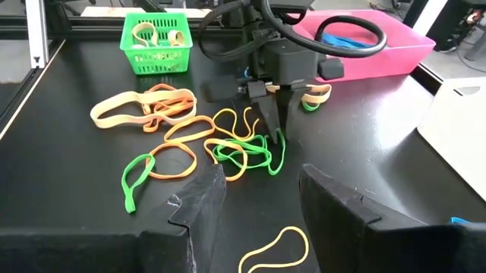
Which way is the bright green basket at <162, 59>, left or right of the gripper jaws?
left

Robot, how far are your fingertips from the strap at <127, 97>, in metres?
~0.327 m

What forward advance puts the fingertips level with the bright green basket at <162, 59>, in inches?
~13.2 in

